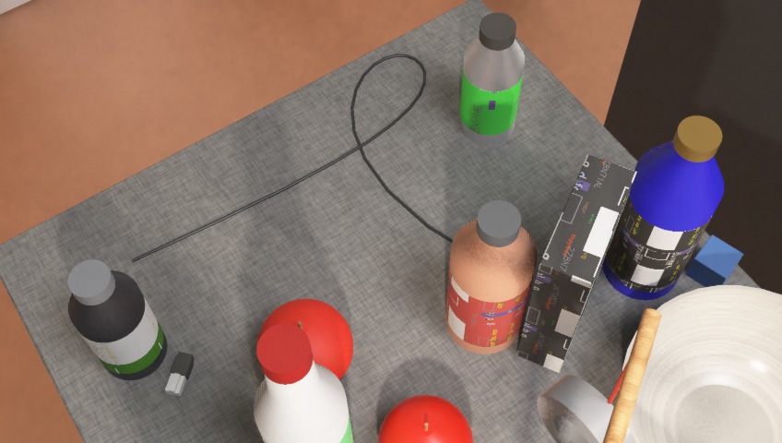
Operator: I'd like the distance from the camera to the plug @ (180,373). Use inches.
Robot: Seen from the camera, the plug @ (180,373) lies at a depth of 29.8 inches.
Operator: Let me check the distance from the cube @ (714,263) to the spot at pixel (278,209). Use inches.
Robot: The Euclidean distance from the cube @ (714,263) to the spot at pixel (278,209) measures 14.7 inches.
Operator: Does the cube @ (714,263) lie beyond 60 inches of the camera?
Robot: No.
